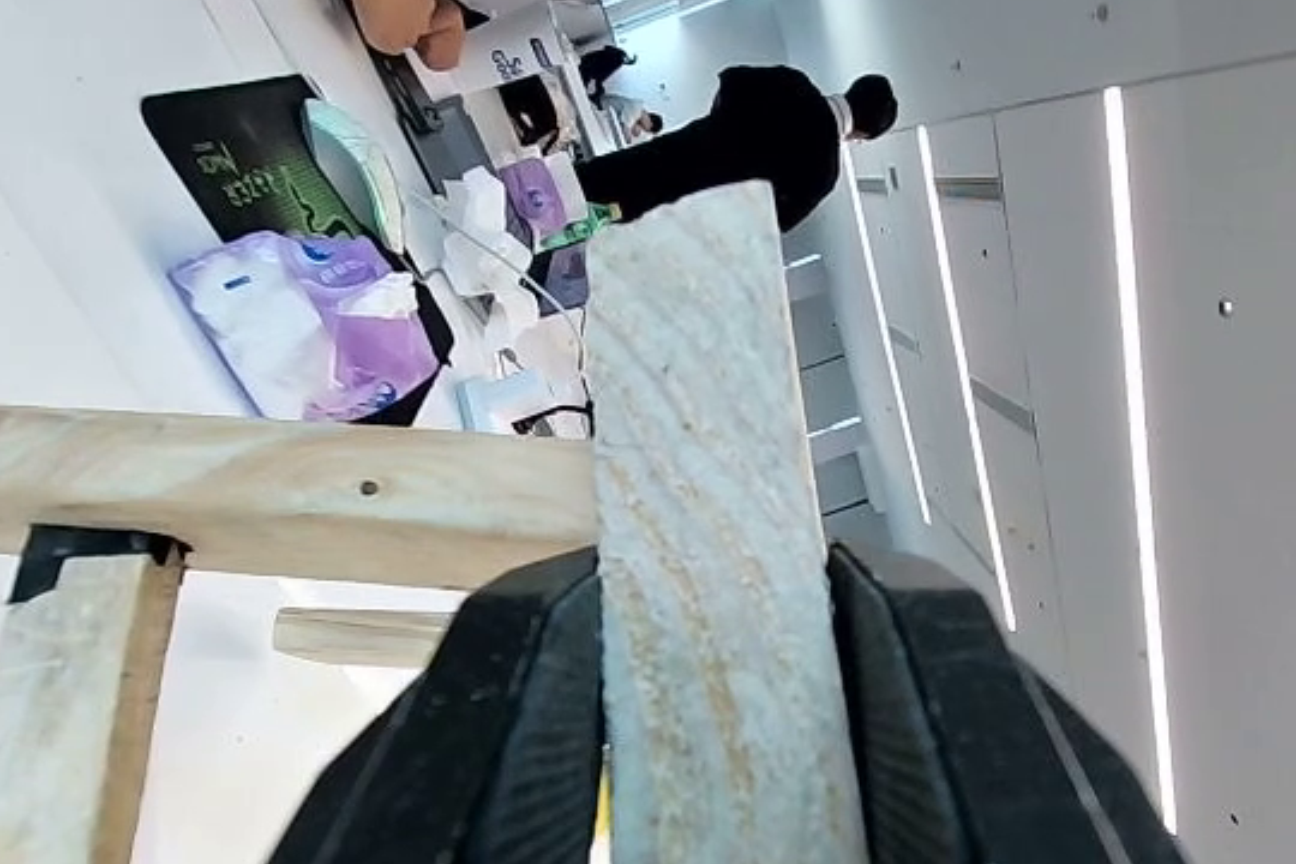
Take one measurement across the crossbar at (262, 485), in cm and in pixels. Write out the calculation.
Real span ≈ 2.7 cm
Opposite edges: (256, 575), (267, 424)
Span in pixels = sqrt((267 - 256)^2 + (575 - 424)^2) = 151 px
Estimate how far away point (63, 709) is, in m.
0.112
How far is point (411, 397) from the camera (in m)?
0.520
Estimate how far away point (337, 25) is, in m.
0.635
